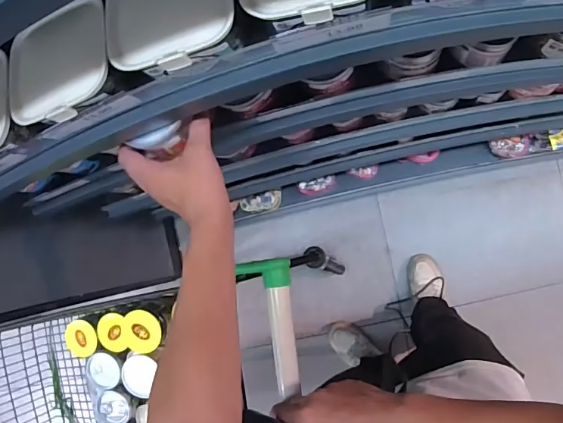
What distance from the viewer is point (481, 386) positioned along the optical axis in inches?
21.69

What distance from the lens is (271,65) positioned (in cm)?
40.7

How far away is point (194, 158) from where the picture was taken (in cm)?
46.8

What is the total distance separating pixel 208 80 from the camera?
0.41 m

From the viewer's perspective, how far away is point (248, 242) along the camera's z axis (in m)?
1.46

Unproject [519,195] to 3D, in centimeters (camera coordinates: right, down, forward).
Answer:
(73.1, -7.2, 131.0)

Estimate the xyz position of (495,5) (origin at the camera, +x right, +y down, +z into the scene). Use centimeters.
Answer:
(18.4, -19.4, 35.8)

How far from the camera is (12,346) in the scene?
101.6 centimetres

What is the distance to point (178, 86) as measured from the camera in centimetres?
41.1

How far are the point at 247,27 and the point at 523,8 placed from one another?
251 mm

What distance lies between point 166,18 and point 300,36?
0.11 metres

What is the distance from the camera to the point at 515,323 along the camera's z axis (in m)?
1.30

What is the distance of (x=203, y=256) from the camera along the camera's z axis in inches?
17.45

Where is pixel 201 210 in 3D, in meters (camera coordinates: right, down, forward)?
(-0.079, -0.002, 0.458)
